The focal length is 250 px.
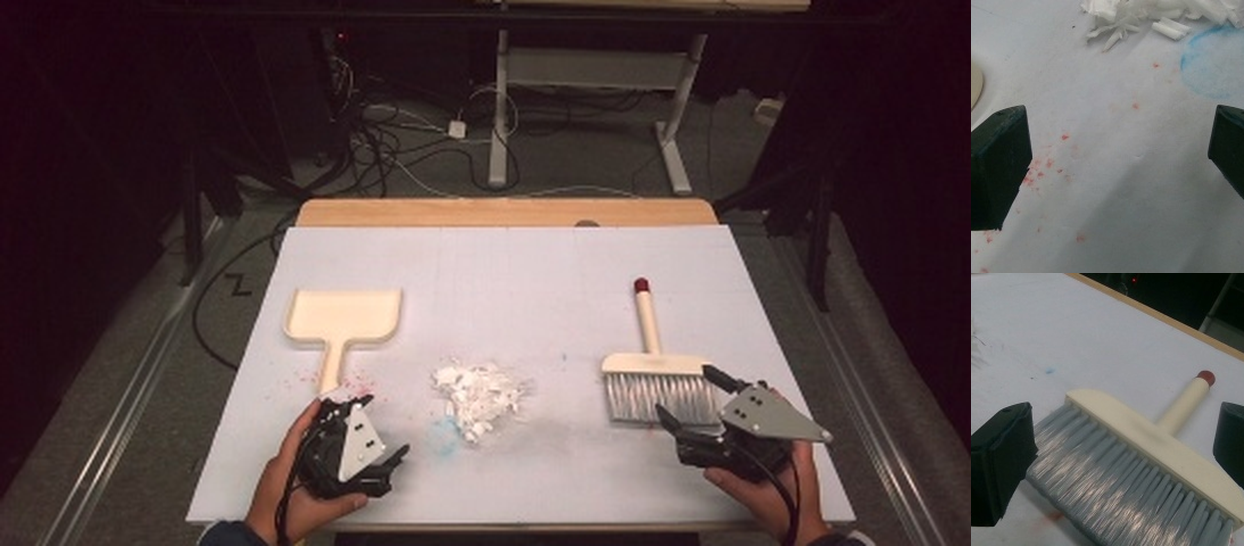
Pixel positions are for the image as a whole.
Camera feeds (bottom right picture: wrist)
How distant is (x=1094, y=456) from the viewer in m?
0.174

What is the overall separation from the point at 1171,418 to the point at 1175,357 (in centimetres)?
13.7

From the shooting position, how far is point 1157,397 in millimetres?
273

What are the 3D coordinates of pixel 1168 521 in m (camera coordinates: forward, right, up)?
(0.153, 0.038, -0.069)

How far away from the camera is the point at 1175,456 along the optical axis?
18.5 cm

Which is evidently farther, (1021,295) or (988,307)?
(1021,295)

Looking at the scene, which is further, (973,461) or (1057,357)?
(1057,357)

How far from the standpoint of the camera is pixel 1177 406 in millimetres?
264

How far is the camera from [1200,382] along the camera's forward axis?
294mm

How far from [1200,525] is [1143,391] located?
0.499ft

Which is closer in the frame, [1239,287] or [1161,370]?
[1161,370]

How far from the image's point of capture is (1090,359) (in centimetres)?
29.5

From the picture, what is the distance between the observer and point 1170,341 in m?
0.389

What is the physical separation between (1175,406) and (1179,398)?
0.057ft

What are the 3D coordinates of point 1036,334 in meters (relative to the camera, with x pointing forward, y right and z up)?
(0.302, -0.087, 0.092)

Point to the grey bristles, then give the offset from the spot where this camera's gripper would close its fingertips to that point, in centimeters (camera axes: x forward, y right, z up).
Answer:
(1114,490), offset (4.7, -0.3, -4.6)

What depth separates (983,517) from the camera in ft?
0.219

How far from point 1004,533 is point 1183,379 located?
0.258m
